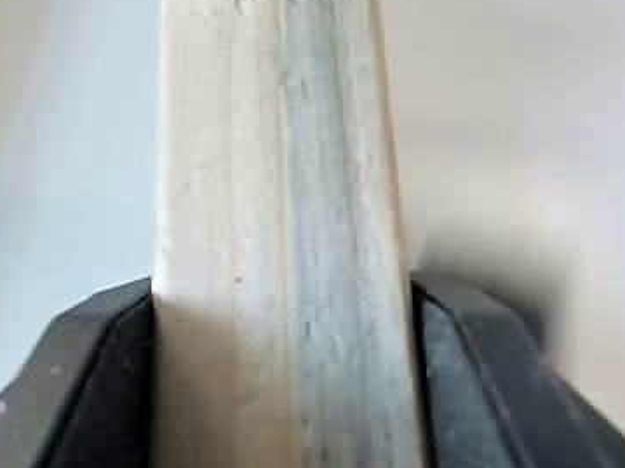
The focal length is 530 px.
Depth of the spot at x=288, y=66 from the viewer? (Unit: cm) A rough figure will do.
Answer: ~9 cm.
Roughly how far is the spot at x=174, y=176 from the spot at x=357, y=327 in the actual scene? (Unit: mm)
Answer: ~41 mm.
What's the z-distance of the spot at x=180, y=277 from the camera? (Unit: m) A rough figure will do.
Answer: ~0.08 m.
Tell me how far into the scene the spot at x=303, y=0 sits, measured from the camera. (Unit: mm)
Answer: ~98 mm.
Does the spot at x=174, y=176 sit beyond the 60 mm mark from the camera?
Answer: Yes.
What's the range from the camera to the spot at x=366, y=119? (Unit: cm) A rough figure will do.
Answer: ~9 cm.
